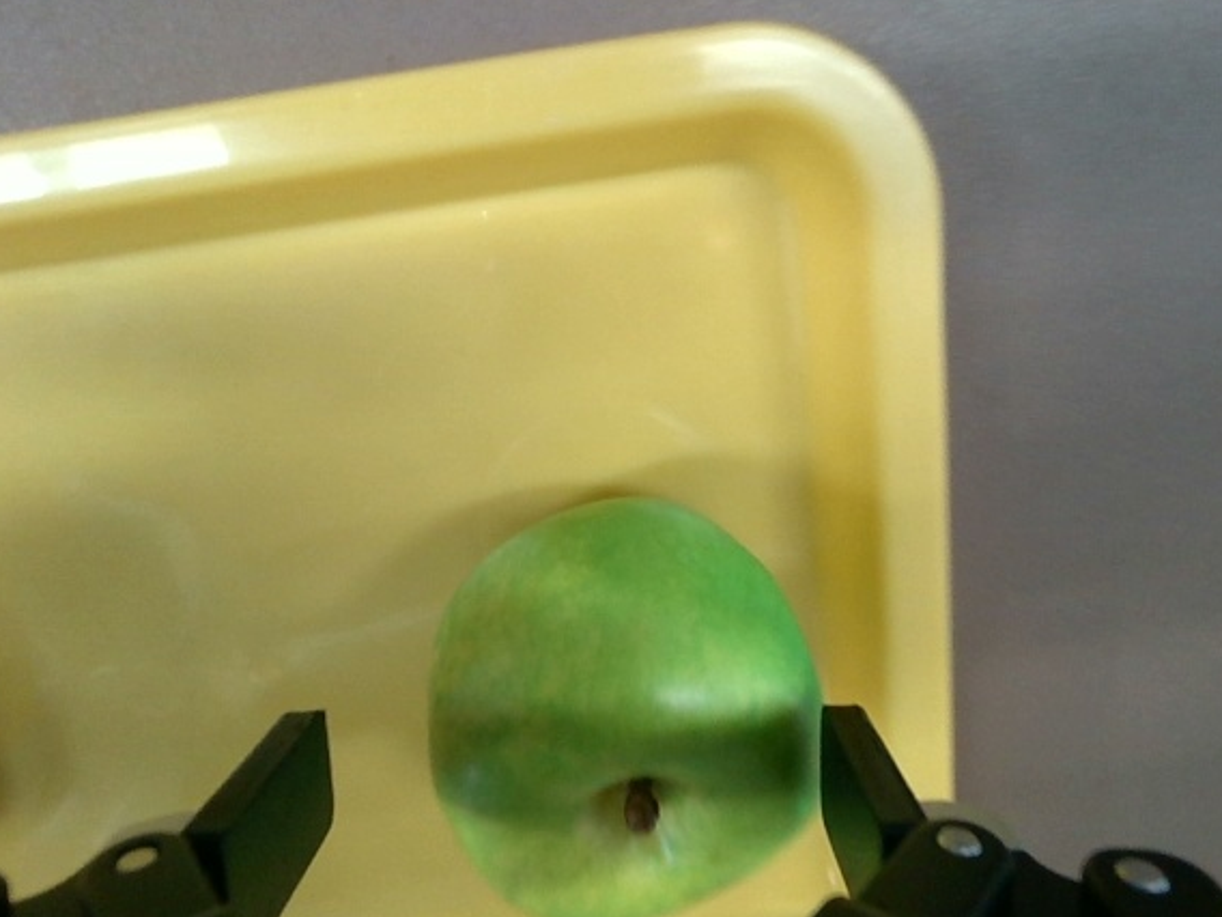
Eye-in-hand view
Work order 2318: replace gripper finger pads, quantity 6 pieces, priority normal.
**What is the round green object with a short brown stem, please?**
It is a green apple.

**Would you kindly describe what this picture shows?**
A green apple sits in a yellow tray on a grey surface, with the dark fingers of a gripper on either side of it.

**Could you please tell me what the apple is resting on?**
The apple is resting on a yellow tray.

**In this image, is the apple at (x=624, y=739) narrower than 0.03m? Write 1 for yes and 0 for no.**
0

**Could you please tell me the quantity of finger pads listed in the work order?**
The work order lists 6 pieces.

